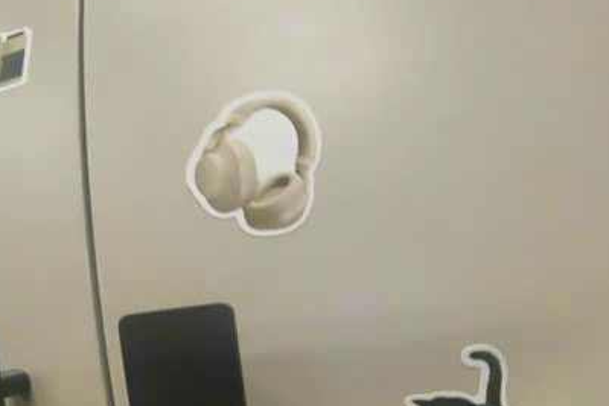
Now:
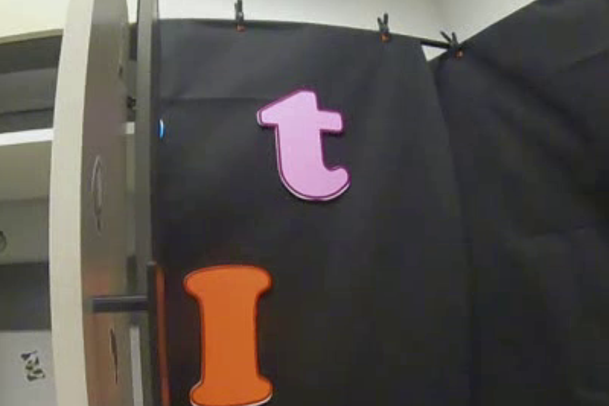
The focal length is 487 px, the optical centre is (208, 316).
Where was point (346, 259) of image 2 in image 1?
out of view
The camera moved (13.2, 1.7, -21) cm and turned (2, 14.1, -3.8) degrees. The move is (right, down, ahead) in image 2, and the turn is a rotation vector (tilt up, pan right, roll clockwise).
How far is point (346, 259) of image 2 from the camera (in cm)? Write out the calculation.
Same point in image 1: out of view, so can't triangulate
Estimated depth ≈ 94.5 cm
